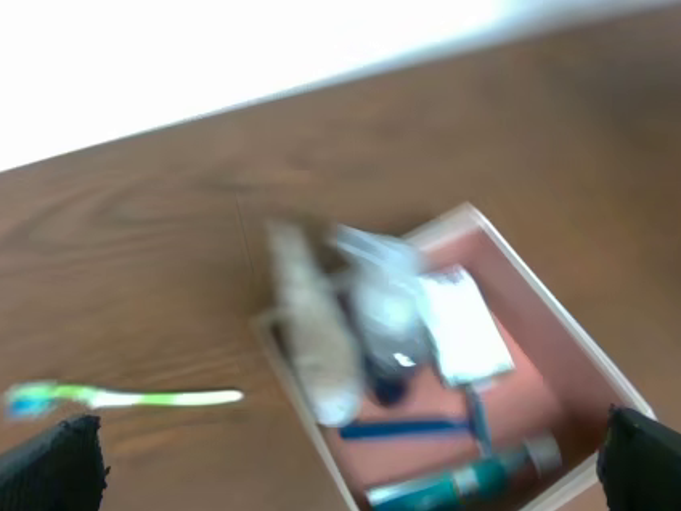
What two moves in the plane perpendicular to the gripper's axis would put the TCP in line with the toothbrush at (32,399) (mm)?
left: 256, then down: 224

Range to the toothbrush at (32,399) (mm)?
428

